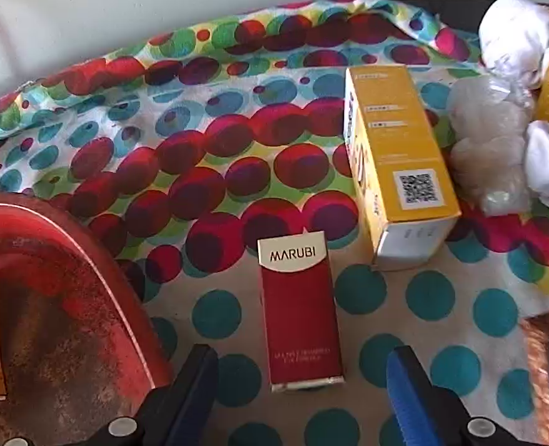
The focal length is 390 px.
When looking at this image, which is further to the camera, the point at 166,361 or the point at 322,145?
the point at 322,145

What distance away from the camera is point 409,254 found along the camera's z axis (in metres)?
0.158

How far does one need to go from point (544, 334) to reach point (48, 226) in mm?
241

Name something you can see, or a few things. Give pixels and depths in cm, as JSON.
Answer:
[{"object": "round red tray", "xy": [14, 231], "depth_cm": 20.9}, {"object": "bright polka-dot cloth", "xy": [463, 311], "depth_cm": 16.2}, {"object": "QR code", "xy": [418, 189], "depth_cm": 13.8}]

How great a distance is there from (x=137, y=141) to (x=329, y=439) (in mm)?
206

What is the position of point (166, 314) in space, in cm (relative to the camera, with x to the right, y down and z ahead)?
(-5.5, 4.5, 18.4)

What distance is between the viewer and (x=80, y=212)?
21.9 centimetres

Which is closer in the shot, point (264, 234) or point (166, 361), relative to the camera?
point (166, 361)

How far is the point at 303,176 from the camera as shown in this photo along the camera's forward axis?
0.208 metres

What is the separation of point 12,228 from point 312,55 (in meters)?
0.233

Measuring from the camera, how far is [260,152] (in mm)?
220

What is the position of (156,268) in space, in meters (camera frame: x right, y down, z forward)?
(-0.063, 0.023, 0.196)

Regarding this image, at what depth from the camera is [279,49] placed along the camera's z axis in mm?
261

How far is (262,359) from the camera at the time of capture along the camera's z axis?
167 millimetres

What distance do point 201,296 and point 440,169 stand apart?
12.5cm

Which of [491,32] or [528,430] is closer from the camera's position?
[528,430]

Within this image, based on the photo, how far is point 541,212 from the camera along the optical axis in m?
0.177

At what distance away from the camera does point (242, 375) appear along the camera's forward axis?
165mm
